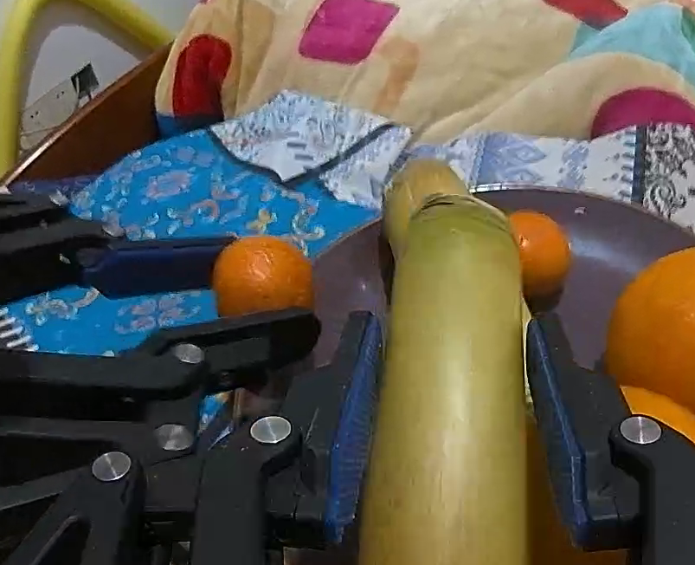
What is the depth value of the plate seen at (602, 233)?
202 mm.
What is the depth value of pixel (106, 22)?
1103 mm.
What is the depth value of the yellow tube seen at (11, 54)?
903 mm.
